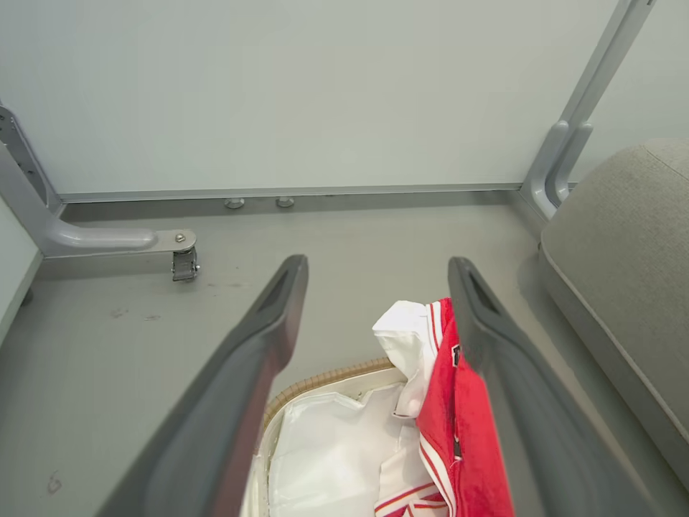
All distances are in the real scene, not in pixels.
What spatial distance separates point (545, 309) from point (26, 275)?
830 millimetres

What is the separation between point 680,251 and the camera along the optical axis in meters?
0.37

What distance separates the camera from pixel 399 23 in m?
0.50

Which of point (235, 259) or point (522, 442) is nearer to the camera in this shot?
point (522, 442)

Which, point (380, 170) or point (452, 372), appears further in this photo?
point (380, 170)

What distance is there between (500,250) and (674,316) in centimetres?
37.3

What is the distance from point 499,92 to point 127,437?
0.79 metres

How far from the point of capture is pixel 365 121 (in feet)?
2.01

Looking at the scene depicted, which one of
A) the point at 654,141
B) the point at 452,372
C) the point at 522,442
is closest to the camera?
the point at 522,442

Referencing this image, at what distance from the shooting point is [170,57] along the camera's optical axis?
48.5 centimetres

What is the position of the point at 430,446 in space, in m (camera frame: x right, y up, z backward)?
(0.085, -0.184, -0.339)

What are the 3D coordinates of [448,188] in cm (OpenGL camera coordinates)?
(23.4, 15.8, -76.4)

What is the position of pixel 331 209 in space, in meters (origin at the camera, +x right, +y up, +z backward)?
(-0.026, 0.110, -0.776)

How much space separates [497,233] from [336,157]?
405 millimetres

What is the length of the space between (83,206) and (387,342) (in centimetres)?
68.1

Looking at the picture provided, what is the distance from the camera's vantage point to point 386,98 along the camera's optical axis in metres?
0.59

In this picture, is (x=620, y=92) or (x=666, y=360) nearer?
(x=666, y=360)

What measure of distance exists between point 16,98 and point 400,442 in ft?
2.26

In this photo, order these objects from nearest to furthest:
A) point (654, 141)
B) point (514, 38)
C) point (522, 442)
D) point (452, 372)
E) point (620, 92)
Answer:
1. point (522, 442)
2. point (452, 372)
3. point (654, 141)
4. point (514, 38)
5. point (620, 92)

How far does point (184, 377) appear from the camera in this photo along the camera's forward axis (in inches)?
19.76

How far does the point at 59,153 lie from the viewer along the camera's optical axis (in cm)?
55.3

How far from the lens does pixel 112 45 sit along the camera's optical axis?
0.46m

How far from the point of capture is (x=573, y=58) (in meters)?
0.59
